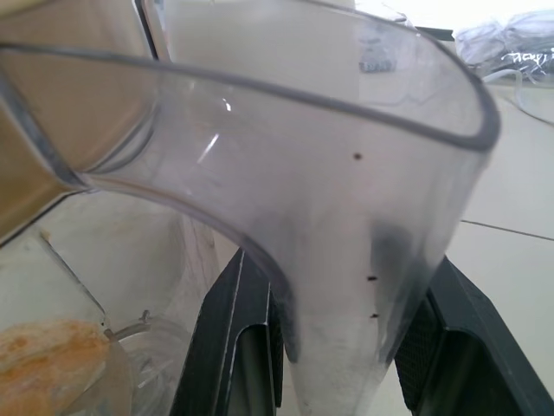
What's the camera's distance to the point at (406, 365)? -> The point at (406, 365) lies at roughly 2.8 inches from the camera.
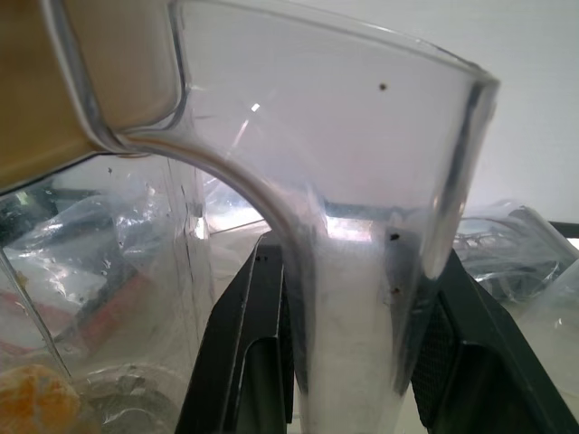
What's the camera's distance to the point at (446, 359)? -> The point at (446, 359) lies at roughly 2.4 inches from the camera.
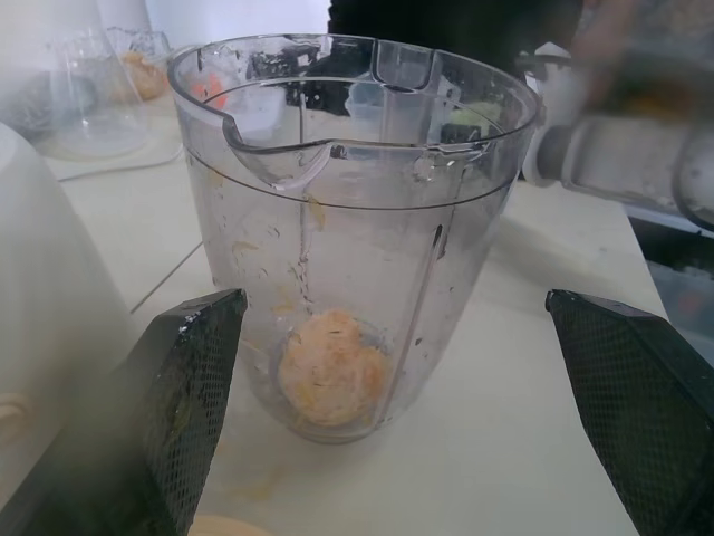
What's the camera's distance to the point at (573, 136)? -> The point at (573, 136) lies at roughly 12.0 inches from the camera.
